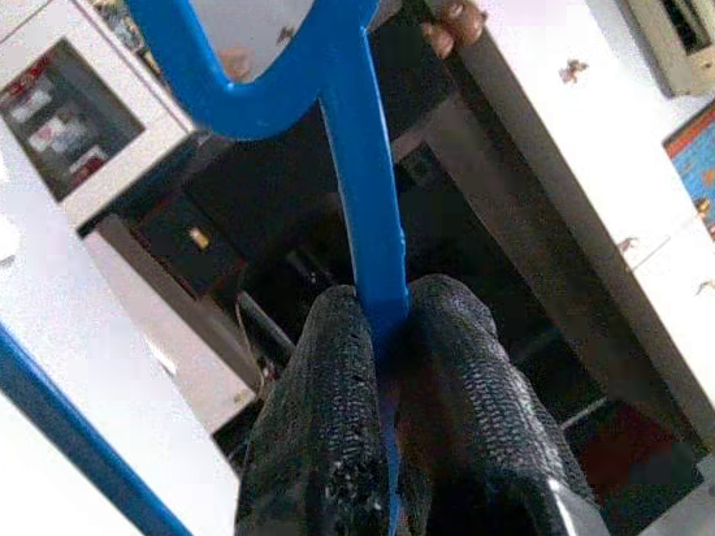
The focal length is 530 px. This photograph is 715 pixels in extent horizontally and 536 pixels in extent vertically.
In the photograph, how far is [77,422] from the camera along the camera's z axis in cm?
9.4

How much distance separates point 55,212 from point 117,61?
0.577 metres

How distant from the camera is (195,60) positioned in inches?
2.69

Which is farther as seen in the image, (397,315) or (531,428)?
(397,315)

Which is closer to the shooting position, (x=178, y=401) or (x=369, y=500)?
(x=369, y=500)

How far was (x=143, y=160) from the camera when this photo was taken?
119.0 cm

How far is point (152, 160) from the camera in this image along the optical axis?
1.194 metres

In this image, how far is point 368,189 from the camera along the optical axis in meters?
0.077

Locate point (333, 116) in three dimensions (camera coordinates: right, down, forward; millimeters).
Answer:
(-4, -22, 73)

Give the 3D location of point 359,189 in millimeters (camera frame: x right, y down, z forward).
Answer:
(0, -12, 77)

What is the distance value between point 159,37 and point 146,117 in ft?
4.048

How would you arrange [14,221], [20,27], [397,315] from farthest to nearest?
[20,27] → [14,221] → [397,315]

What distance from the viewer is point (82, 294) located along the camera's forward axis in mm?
613

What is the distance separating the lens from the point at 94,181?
3.880ft

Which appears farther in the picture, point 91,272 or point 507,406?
point 91,272

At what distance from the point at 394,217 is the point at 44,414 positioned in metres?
0.070

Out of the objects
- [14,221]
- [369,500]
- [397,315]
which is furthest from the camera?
[14,221]

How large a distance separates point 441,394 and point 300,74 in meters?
0.047

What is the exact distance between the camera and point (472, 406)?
62 millimetres

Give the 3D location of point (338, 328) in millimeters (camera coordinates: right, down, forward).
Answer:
(-3, 9, 77)

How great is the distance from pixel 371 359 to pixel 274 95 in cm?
3.9

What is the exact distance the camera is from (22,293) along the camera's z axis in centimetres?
49.1
